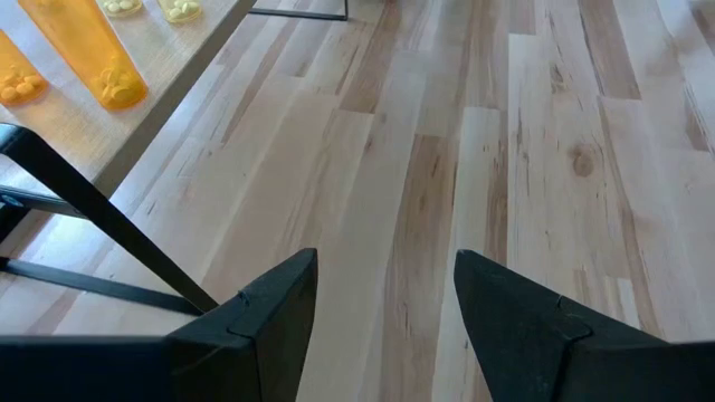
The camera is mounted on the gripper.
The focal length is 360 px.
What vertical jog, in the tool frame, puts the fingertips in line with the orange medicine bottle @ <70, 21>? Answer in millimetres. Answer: 75 millimetres up
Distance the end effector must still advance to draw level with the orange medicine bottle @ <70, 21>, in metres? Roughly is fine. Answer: approx. 0.06 metres
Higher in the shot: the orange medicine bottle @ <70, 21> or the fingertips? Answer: the orange medicine bottle @ <70, 21>
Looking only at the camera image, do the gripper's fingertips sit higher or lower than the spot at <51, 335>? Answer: higher
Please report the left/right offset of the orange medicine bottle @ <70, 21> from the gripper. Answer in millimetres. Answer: 127 millimetres to the left
